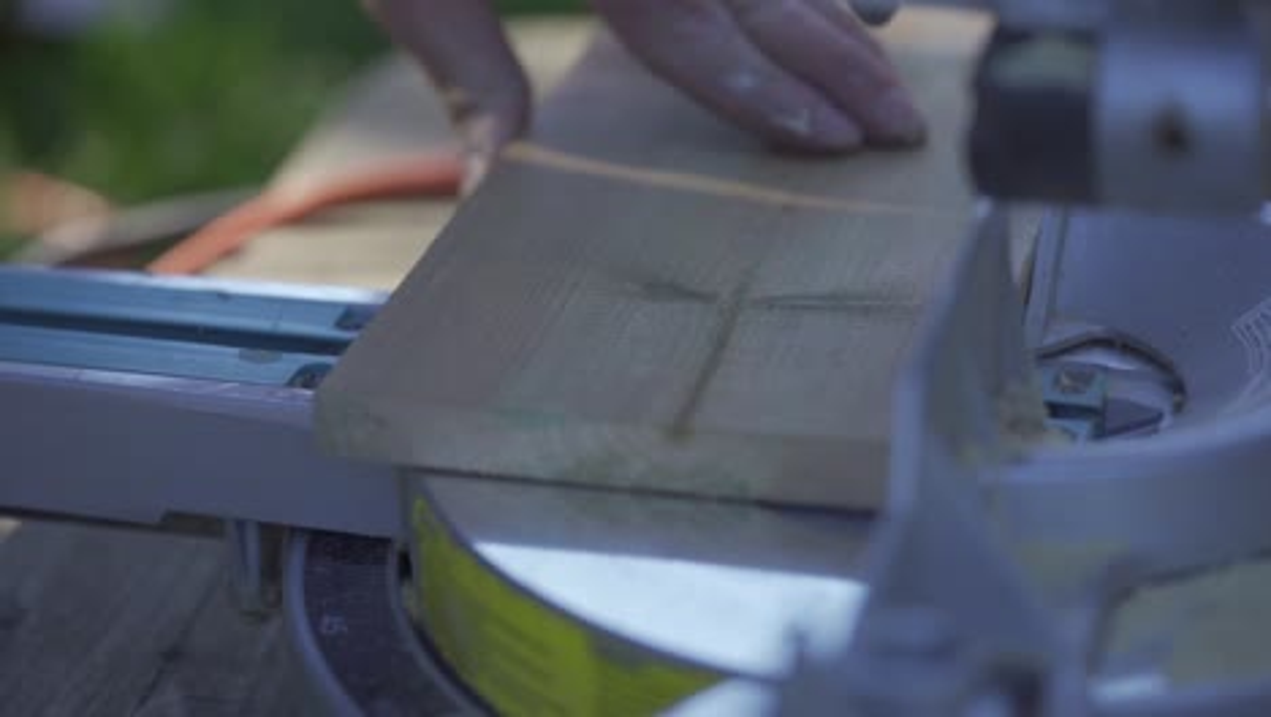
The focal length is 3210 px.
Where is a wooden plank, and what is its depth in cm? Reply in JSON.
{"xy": [672, 300], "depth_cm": 75.9}
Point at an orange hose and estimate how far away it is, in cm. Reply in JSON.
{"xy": [305, 207], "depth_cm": 107.5}
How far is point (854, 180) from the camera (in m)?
0.839
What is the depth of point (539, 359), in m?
0.727
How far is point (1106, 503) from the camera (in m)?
0.652
